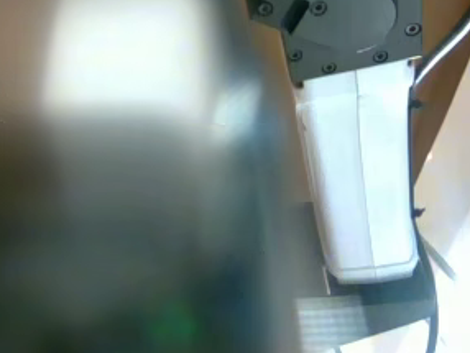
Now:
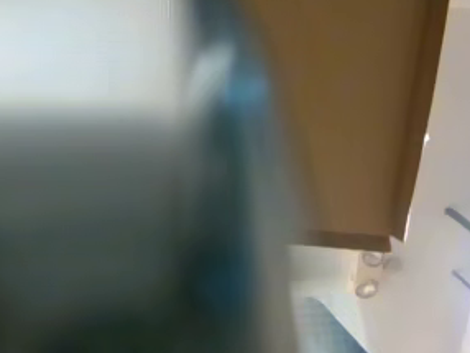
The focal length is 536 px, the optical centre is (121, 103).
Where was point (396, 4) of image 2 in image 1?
[430, 20]
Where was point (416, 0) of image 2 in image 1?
[450, 21]
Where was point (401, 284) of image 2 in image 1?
hidden
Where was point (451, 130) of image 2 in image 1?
[432, 154]
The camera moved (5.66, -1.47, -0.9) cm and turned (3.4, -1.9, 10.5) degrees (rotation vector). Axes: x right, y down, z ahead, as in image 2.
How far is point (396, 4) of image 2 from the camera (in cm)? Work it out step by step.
Match in image 1: (430, 20)
Lens distortion: small
Corrected for the turn = (430, 20) rotated by (-3.4, 1.9, -10.5) degrees = (433, -6)
Parallax in x = 433 - 396 = 37 px
Pixels from centre = 433 - 121 = 312 px
Depth = (focal length × move right - pixels from centre × move ahead) / parallax = (536 × 5.66 - 312 × (-0.9)) / 37 = (3033.76 - (-280.8)) / 37 = 3314.56 / 37 = 89.6 cm
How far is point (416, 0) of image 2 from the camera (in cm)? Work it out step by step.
Match in image 1: (450, 21)
Lens distortion: small
Corrected for the turn = (450, 21) rotated by (-3.4, 1.9, -10.5) degrees = (453, -9)
Parallax in x = 453 - 416 = 37 px
Pixels from centre = 453 - 121 = 332 px
Depth = (focal length × move right - pixels from centre × move ahead) / parallax = (536 × 5.66 - 332 × (-0.9)) / 37 = (3033.76 - (-298.8)) / 37 = 3332.56 / 37 = 90.1 cm
